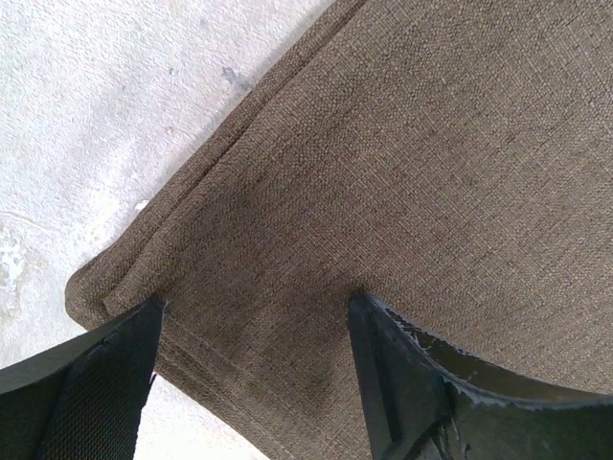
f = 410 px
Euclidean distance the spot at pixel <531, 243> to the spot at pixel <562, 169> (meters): 0.028
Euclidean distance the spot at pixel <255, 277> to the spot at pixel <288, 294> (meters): 0.014
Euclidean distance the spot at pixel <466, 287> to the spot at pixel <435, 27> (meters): 0.090
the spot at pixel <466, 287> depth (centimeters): 15.6
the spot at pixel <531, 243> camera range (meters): 0.153
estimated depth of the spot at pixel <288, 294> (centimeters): 15.3
